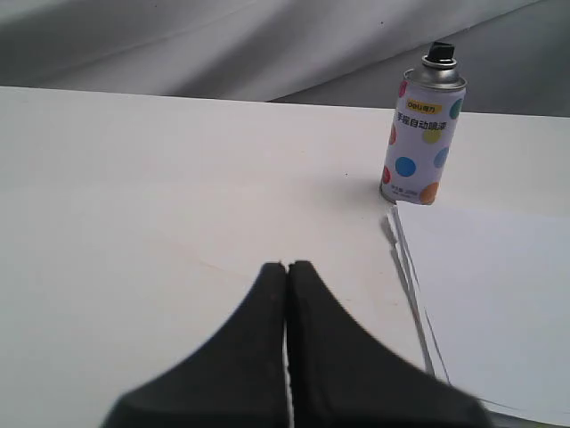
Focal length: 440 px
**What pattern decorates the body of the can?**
It has colorful round dots on a pale background.

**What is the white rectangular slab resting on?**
The pale tabletop

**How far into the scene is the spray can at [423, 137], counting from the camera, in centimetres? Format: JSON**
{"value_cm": 41.7}

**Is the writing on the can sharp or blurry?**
Sharp

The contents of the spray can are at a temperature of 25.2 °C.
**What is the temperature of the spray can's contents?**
The spray can's contents are at 25.2 °C.

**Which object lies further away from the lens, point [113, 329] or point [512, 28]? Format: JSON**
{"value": "point [512, 28]"}

